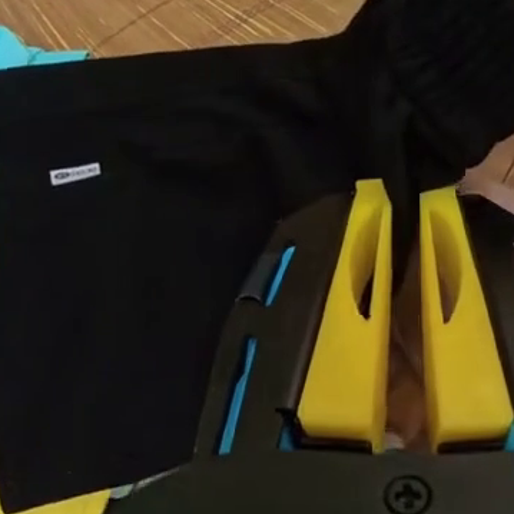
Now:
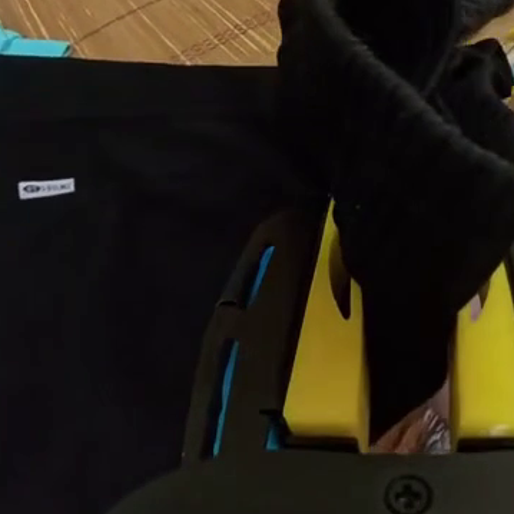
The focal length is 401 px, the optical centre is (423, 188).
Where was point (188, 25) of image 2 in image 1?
[193, 21]
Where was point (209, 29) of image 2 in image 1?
[213, 22]
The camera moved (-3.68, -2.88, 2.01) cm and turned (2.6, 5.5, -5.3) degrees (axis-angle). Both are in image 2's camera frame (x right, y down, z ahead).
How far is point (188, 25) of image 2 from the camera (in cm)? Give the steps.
Match in image 1: (193, 21)
Lens distortion: too large to triangulate
Estimated depth ≈ 36.1 cm
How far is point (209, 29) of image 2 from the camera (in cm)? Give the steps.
Match in image 1: (213, 22)
Lens distortion: too large to triangulate
Estimated depth ≈ 36.8 cm
